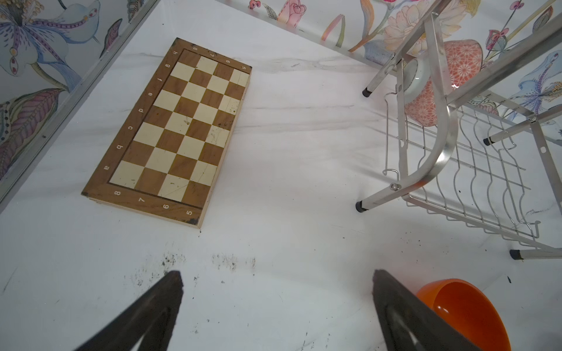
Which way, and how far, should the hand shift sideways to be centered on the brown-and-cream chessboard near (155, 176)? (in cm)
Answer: left 14.1 cm
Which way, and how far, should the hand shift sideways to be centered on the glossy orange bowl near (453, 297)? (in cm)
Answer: right 23.5 cm
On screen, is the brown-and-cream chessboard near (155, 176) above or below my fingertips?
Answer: above
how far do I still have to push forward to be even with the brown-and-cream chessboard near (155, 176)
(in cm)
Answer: 13.7 cm
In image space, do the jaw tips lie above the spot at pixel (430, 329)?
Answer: yes
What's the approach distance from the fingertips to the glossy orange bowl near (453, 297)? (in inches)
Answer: 4.0 in
